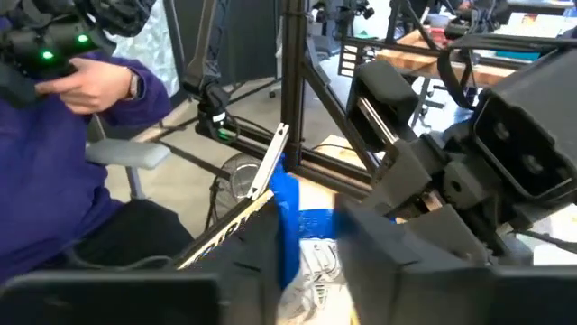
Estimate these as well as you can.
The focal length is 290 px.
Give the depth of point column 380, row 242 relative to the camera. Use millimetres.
about 74 mm
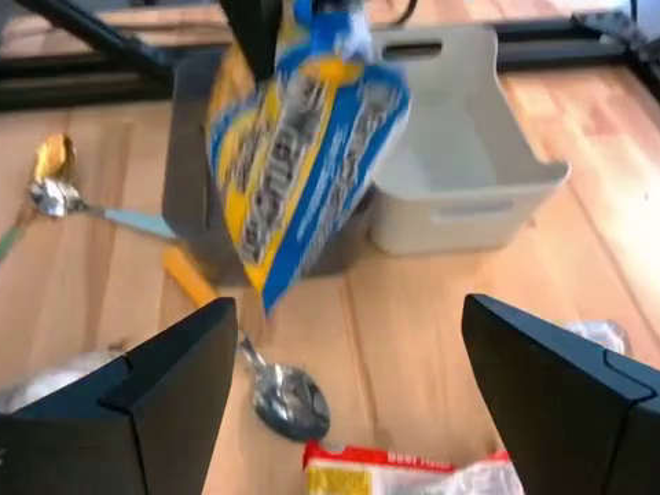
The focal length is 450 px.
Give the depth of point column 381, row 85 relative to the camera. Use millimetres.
about 160 mm
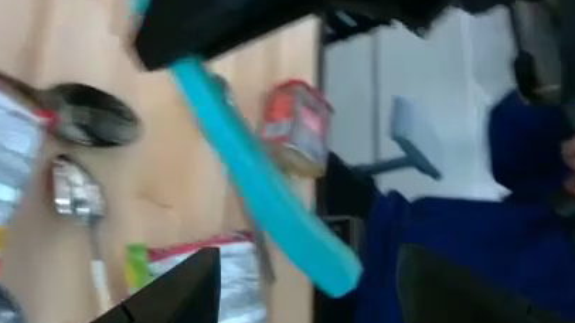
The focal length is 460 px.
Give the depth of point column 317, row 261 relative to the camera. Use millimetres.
about 131 mm
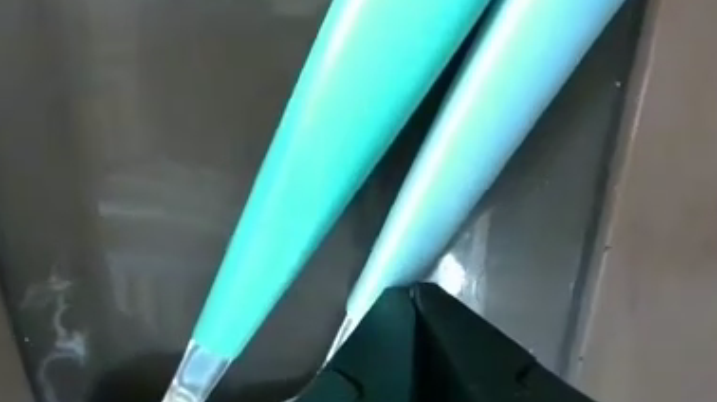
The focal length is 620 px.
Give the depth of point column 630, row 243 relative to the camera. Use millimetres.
about 116 mm
